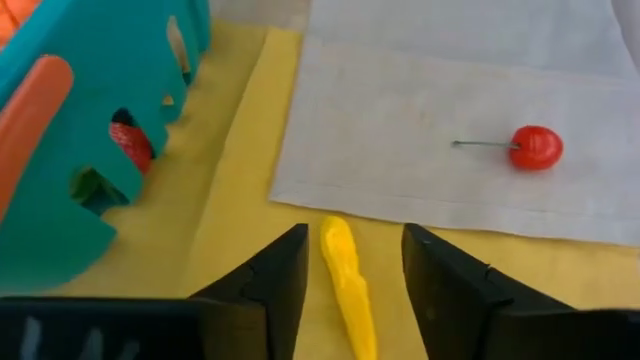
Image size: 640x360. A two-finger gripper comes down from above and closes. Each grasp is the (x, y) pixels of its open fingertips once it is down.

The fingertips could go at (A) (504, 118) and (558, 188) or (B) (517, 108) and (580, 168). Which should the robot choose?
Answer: A

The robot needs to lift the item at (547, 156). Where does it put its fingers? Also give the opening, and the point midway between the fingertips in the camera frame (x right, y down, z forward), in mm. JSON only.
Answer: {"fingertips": [[495, 123], [562, 185]], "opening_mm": 49, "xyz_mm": [117, -17, 184]}

